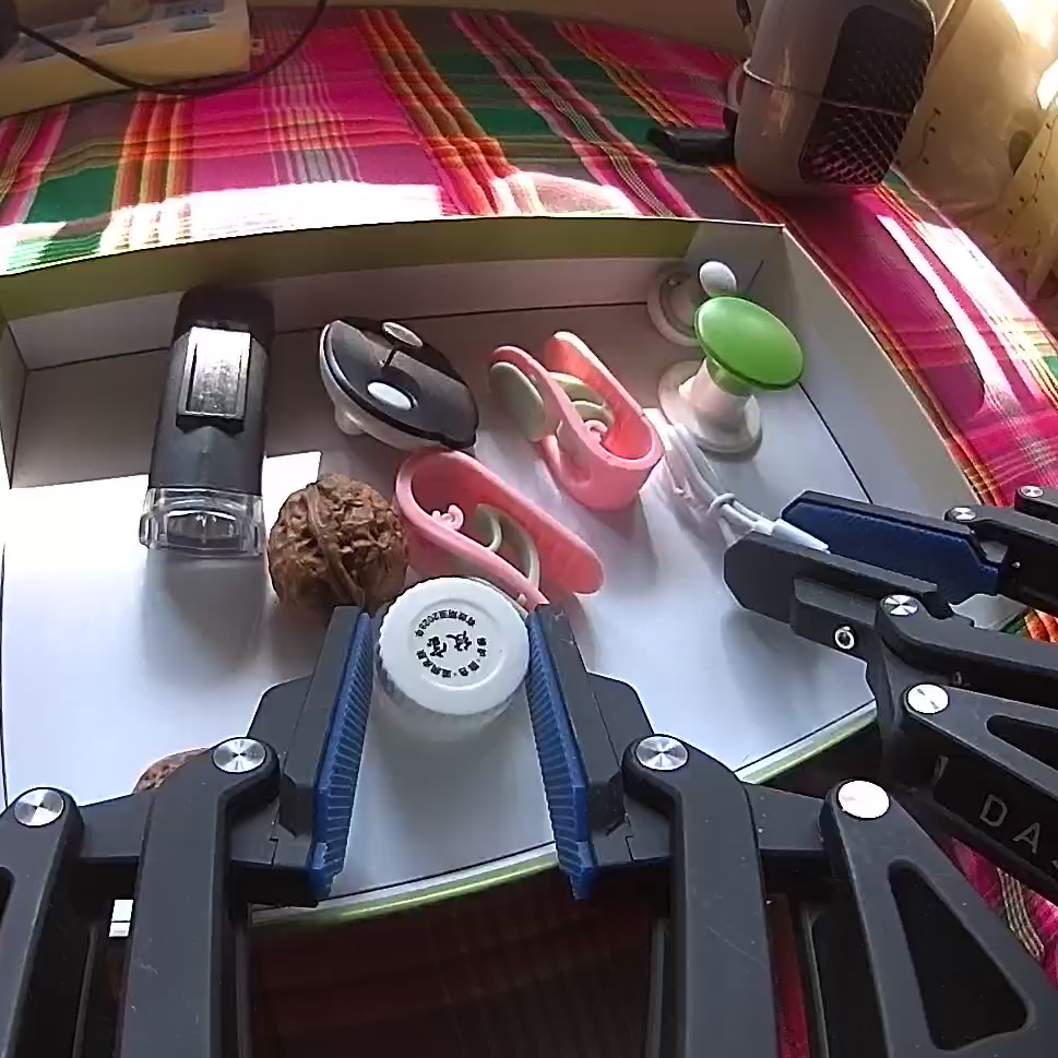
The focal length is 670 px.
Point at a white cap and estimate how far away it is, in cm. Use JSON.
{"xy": [454, 646], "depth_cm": 11.3}
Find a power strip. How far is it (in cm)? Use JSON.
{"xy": [200, 35], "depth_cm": 27.0}
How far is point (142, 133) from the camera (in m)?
0.25
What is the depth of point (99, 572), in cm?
13.4
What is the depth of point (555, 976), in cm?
10.0
